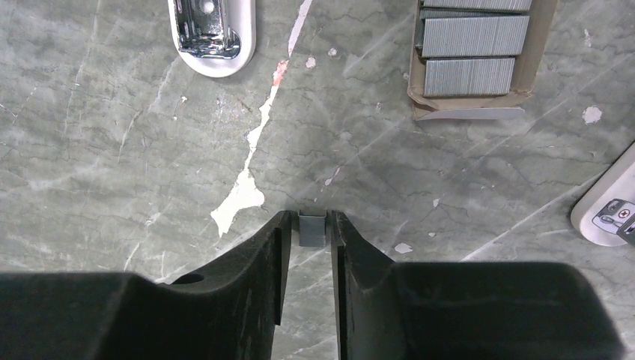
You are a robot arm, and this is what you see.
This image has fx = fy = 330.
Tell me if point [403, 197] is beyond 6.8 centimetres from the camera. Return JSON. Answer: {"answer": true}
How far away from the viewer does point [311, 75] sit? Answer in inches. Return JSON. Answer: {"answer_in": 4.8}
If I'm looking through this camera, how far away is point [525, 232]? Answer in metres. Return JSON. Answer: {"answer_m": 0.153}
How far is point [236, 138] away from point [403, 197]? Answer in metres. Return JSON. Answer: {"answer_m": 0.077}
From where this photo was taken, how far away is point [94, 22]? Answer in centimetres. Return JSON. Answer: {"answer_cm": 11.6}
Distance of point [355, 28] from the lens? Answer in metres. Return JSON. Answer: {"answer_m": 0.115}
